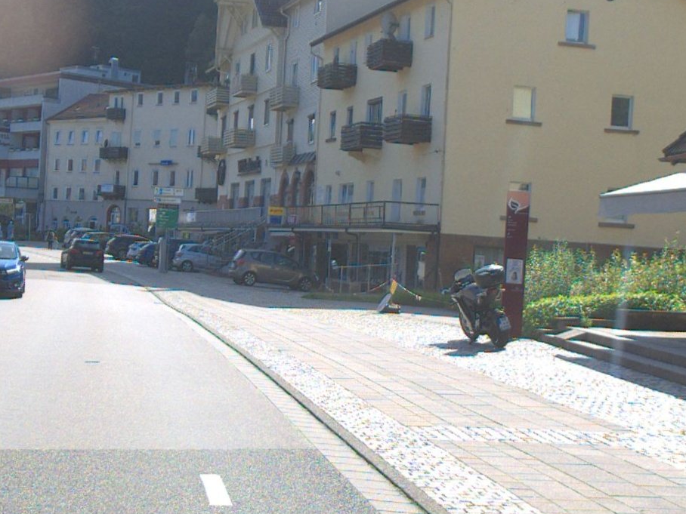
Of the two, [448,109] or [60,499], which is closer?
[60,499]

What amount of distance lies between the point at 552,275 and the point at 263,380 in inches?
780

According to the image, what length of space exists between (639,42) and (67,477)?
47.7 meters

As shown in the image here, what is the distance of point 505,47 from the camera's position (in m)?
50.4

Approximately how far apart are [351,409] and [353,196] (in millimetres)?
47874

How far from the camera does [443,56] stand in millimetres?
50221

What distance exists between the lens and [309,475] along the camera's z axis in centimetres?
827

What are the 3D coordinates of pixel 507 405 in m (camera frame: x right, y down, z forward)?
(1.69, 1.48, 12.96)

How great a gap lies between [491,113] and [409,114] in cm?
443

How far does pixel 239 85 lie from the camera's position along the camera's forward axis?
77655 mm

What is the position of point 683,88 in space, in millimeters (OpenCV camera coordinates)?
(14175, -6755, 53063)

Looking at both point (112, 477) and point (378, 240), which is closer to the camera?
point (112, 477)

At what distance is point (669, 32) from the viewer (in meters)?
52.3

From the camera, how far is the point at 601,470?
30.7 ft

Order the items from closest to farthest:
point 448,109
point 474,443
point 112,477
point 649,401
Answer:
point 112,477 → point 474,443 → point 649,401 → point 448,109

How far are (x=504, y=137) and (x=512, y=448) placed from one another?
4117 centimetres

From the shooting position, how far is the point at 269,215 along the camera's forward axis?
62.1 m

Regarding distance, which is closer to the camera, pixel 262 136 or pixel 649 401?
pixel 649 401

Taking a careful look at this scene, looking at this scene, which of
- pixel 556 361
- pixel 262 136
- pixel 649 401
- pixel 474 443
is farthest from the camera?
pixel 262 136

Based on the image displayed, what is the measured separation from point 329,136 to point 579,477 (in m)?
55.8

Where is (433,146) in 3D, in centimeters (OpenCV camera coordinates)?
(365, -434, 5077)

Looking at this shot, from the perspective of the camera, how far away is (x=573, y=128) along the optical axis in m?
51.4

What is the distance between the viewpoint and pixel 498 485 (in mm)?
8371
